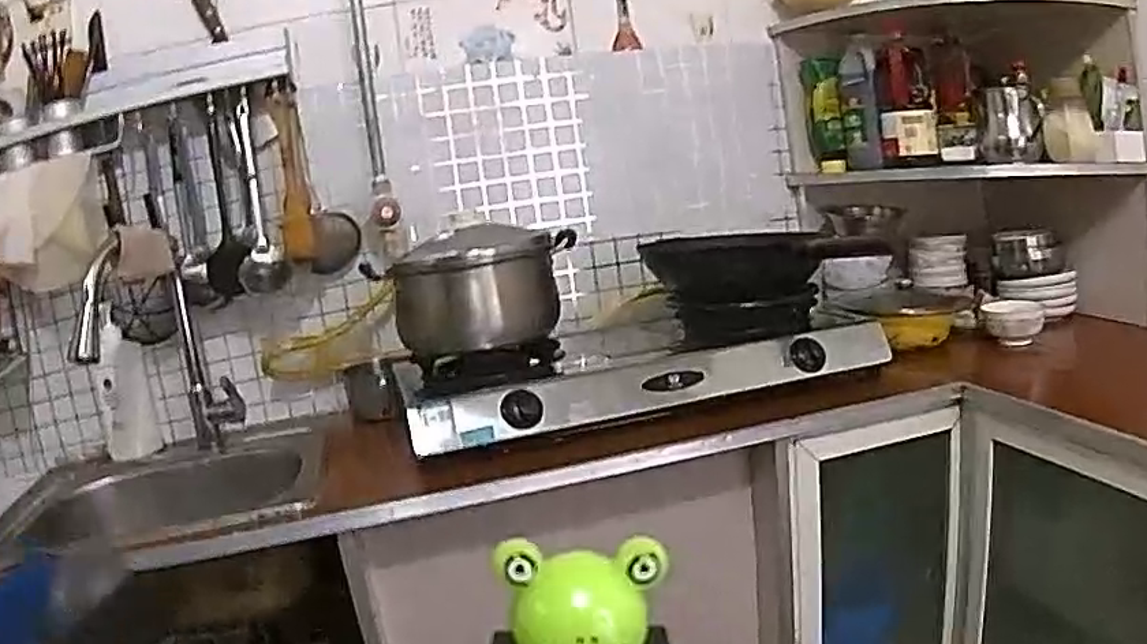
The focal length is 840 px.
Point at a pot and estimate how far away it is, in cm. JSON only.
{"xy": [475, 285], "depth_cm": 114.6}
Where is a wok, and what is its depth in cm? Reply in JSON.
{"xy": [703, 266], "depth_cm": 124.9}
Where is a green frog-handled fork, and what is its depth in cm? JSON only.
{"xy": [582, 606], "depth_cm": 12.0}
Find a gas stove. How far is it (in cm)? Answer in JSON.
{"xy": [620, 371], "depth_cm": 112.1}
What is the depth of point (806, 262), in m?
1.224
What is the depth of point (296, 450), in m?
1.278
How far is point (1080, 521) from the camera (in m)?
0.981
